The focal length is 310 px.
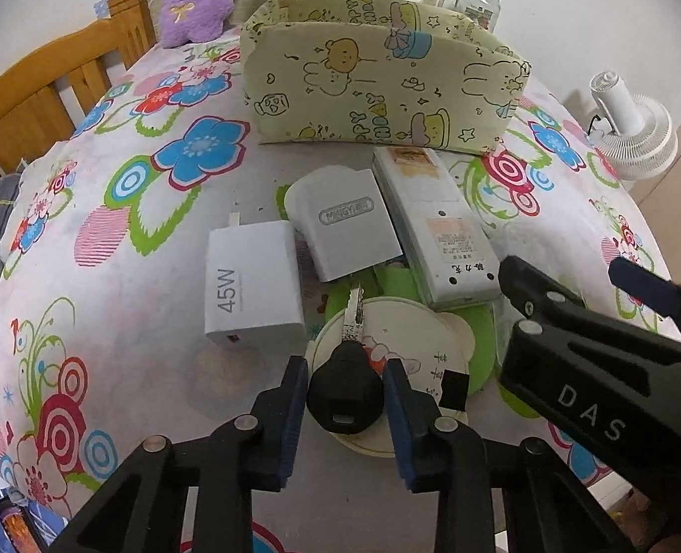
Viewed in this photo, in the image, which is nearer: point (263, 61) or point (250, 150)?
point (263, 61)

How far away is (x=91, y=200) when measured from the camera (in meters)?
0.189

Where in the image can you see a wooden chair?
(40,102)

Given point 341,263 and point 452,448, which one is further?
point 341,263

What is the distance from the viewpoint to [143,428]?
12.1 cm

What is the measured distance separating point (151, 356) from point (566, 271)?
0.912 feet

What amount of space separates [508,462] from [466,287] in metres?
0.089

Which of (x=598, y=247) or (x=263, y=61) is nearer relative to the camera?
(x=263, y=61)

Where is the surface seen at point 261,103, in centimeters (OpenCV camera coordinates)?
(-5.4, -11.8, 17.8)

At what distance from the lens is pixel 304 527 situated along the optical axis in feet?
0.345

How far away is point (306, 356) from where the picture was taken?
132 mm

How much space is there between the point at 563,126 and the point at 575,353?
0.411 meters

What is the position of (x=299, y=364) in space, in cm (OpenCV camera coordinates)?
(-1.5, 3.2, 10.8)

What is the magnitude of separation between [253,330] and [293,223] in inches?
2.24

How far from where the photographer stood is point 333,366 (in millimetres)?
118

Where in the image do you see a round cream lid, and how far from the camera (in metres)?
(419,336), 0.136 metres

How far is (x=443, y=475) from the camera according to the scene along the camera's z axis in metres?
0.062

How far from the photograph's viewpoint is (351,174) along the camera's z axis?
0.475 feet

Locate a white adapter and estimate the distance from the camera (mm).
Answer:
[343,223], 140 mm

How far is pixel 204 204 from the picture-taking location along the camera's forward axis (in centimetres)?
18.8
